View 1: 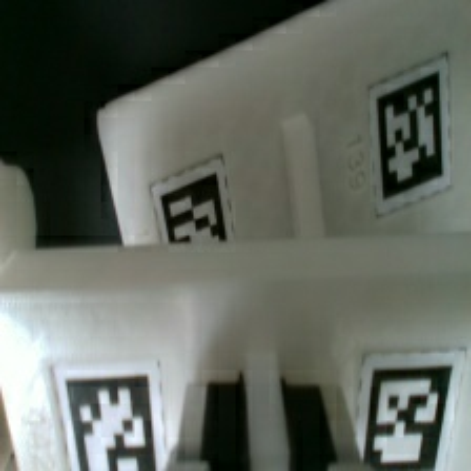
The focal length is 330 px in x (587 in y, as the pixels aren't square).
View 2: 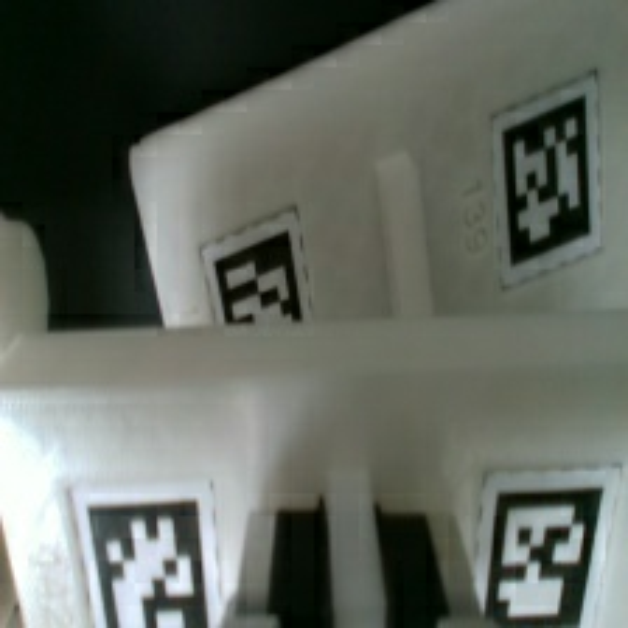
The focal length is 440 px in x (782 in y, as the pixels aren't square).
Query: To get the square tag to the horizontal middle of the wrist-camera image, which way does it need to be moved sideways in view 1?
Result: left
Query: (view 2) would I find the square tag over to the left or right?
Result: right
